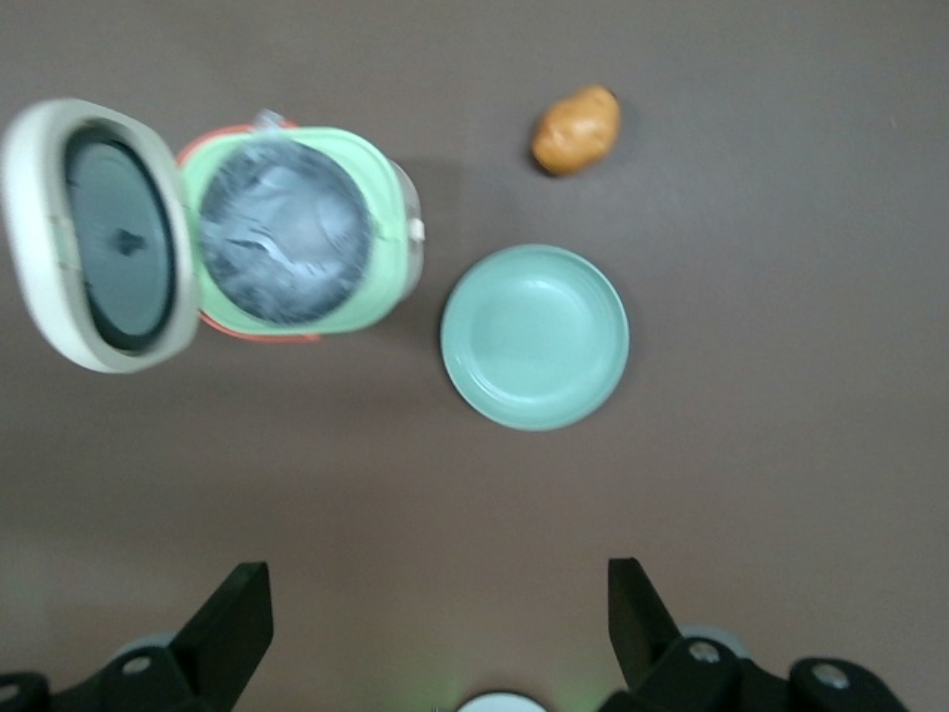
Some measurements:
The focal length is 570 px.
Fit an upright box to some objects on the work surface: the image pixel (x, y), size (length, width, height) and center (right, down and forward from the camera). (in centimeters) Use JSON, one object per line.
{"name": "turquoise plate", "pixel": [536, 337], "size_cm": [19.7, 19.5, 1.8], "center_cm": [6.5, -1.8, 62.4]}

